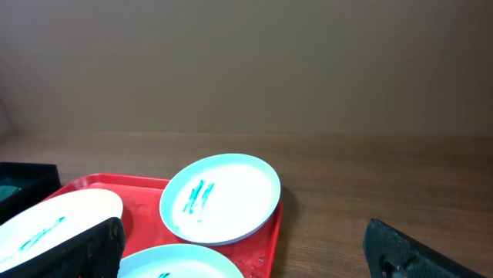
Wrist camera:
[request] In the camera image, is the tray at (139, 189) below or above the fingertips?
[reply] Above
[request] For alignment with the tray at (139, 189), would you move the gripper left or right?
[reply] Left
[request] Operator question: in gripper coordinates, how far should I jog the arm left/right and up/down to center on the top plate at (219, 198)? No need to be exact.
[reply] Left: 4 cm, down: 18 cm
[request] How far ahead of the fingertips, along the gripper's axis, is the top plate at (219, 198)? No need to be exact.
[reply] 25 cm
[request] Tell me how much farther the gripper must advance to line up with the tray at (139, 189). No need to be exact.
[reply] 30 cm
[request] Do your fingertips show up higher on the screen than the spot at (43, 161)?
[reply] No
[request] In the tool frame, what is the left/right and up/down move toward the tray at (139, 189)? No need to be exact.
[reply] Left: 19 cm, down: 20 cm
